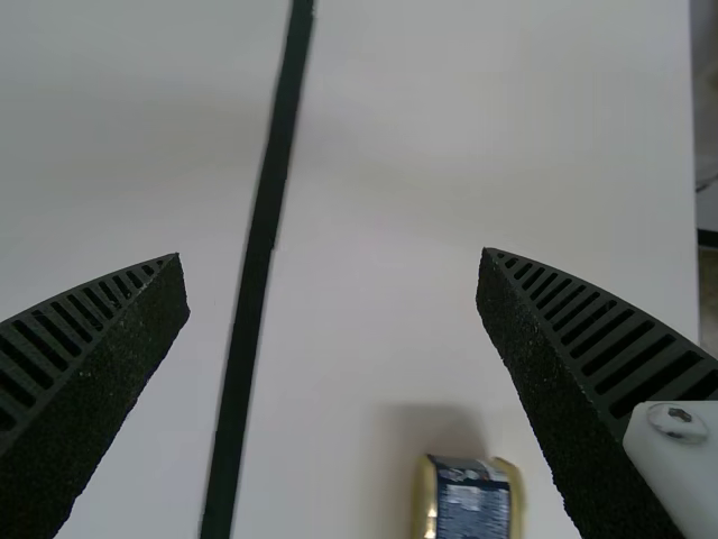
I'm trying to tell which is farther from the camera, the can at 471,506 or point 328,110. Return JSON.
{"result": "point 328,110"}

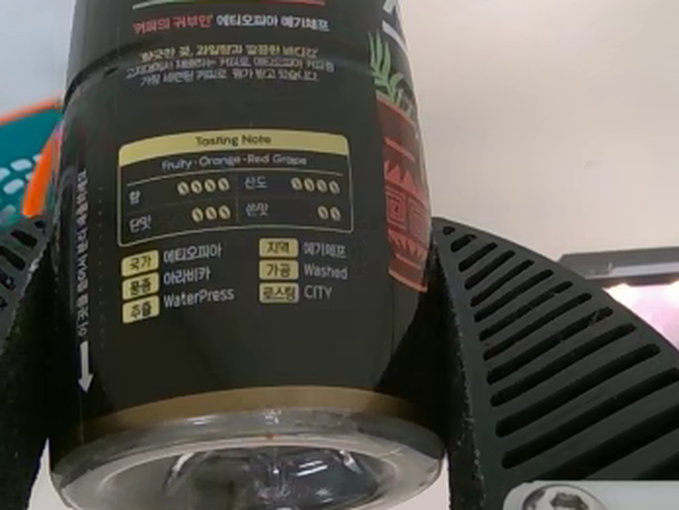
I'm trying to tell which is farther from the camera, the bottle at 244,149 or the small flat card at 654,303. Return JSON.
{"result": "small flat card"}

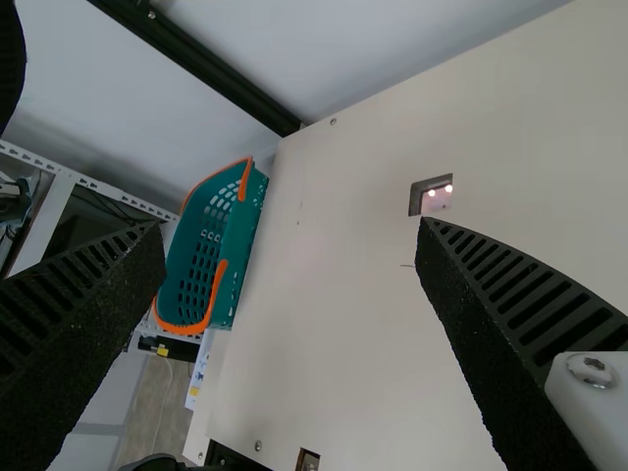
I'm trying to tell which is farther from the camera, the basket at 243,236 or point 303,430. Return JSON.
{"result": "basket at 243,236"}

